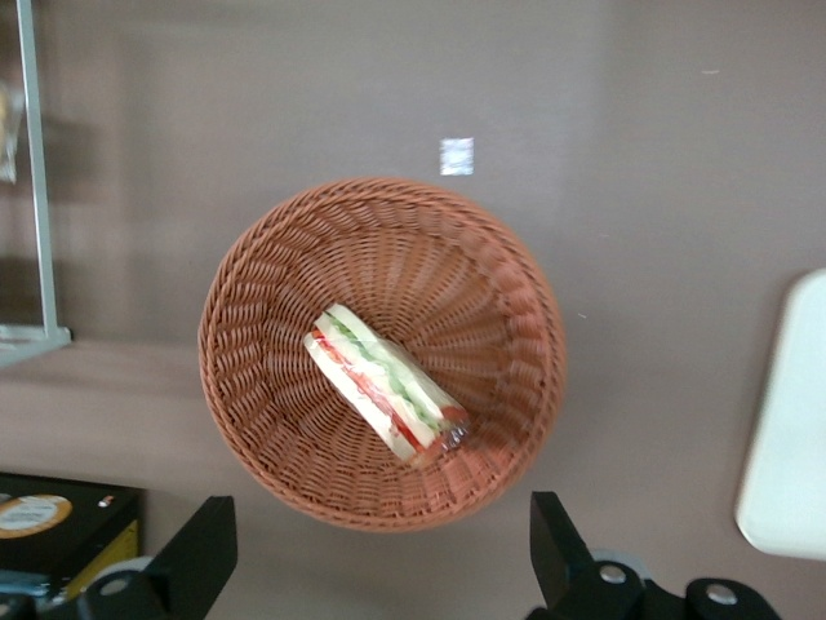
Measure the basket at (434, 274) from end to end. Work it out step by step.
Real size ≈ 29.3 cm
Edges: (200, 354), (564, 354)
Apparent size = 564 - 200 = 364 px
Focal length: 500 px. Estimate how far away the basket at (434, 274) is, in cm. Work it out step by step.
Depth = focal length × real size / apparent size = 500 × 29.3 / 364 = 40.2 cm
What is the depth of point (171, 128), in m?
0.429
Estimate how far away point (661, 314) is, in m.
0.442
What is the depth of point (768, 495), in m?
0.465
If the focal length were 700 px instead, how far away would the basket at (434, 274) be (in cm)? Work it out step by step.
Depth = focal length × real size / apparent size = 700 × 29.3 / 364 = 56.3 cm
